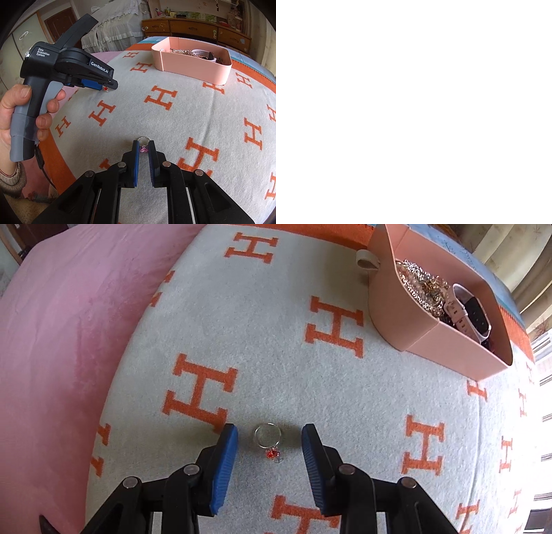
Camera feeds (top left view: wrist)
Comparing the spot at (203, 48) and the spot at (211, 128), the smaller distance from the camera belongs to the spot at (211, 128).
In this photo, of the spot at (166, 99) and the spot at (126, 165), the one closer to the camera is the spot at (126, 165).
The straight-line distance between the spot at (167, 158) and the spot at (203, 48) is 0.292 m.
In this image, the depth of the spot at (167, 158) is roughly 0.118 m.
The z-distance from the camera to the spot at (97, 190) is 0.061 m.
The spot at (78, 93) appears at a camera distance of 0.253 m.
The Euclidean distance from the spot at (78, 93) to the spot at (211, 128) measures 0.315 m.
